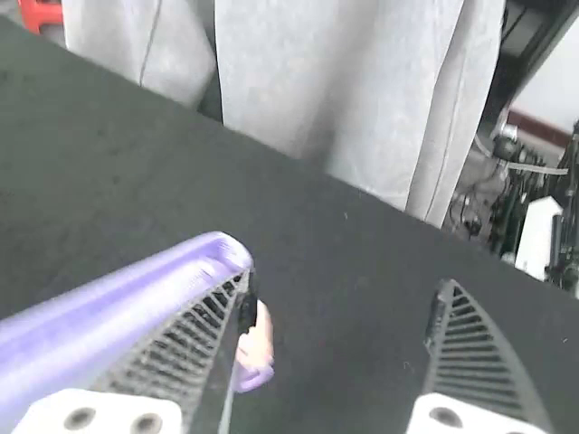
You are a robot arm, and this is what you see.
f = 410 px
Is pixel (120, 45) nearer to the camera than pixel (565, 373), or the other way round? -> Pixel (565, 373) sits closer.
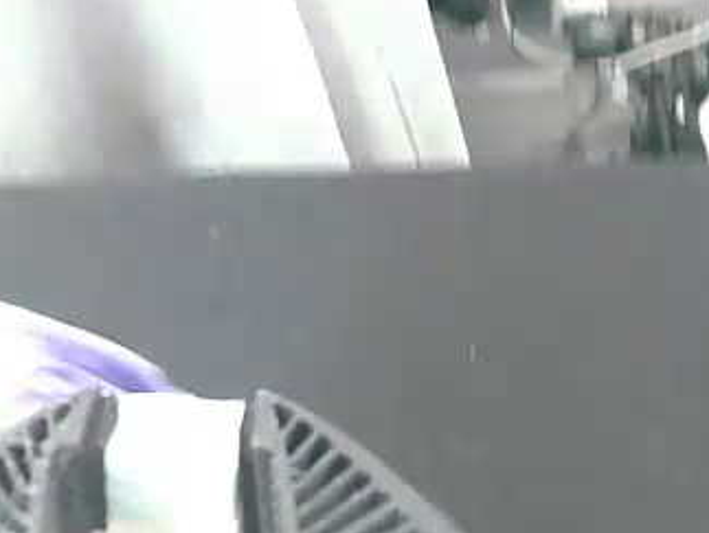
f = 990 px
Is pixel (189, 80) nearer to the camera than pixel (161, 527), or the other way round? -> Pixel (161, 527) sits closer.
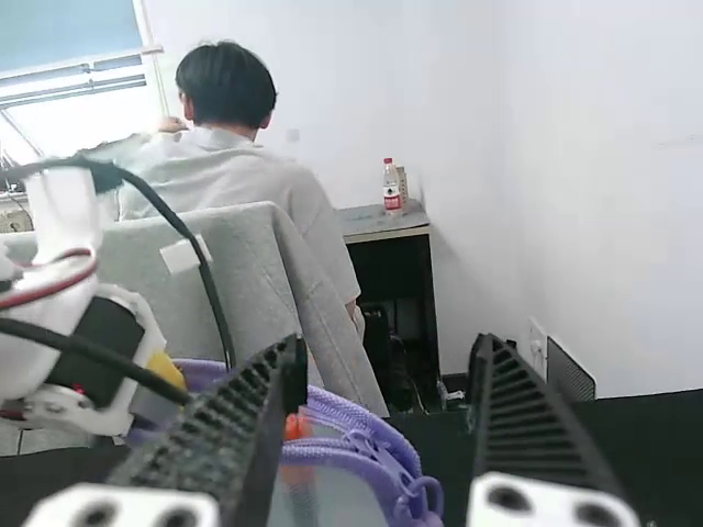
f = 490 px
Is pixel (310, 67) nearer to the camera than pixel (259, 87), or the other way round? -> Pixel (259, 87) sits closer.
